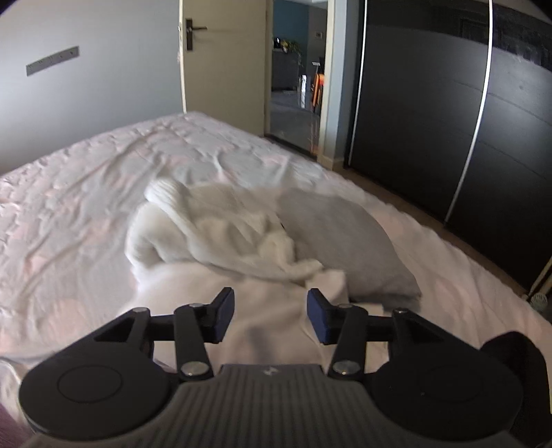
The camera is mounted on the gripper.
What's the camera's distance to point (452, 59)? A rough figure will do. 0.81 m
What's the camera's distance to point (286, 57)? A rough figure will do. 4.19 m
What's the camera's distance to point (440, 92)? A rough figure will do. 0.96 m
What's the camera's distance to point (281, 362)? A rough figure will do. 0.18 m
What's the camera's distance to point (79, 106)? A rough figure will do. 1.31 m
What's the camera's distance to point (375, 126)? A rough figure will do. 1.41 m
